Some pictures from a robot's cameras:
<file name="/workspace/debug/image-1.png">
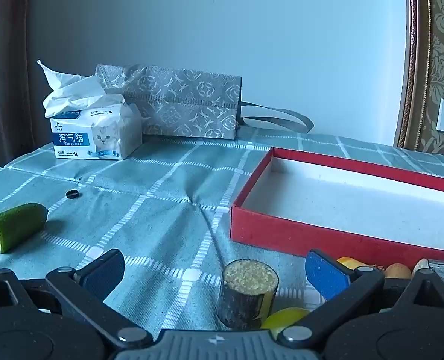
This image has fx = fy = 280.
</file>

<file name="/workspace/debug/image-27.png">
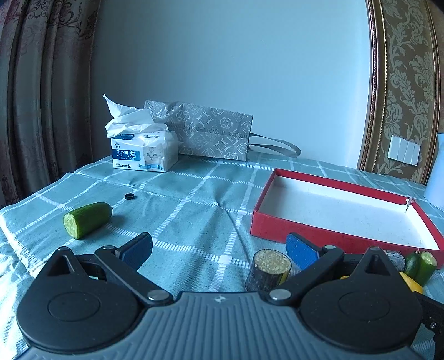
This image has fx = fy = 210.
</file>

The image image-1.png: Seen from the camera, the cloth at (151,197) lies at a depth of 30.3 centimetres.
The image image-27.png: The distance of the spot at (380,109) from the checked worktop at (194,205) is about 71.0 centimetres.
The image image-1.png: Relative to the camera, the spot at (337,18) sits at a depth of 62.2 centimetres.
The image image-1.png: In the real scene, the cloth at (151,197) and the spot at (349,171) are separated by 25.9 centimetres, point to point.
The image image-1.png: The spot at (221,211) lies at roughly 28.5 centimetres from the camera.
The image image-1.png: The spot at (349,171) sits 35.9 centimetres from the camera.
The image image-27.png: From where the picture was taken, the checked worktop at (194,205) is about 30.0 centimetres away.
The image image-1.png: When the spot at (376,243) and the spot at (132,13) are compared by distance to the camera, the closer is the spot at (376,243).
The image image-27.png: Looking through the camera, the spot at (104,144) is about 92.7 centimetres away.
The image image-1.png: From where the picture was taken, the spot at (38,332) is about 5.1 centimetres away.
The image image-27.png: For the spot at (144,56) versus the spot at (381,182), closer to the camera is the spot at (381,182).
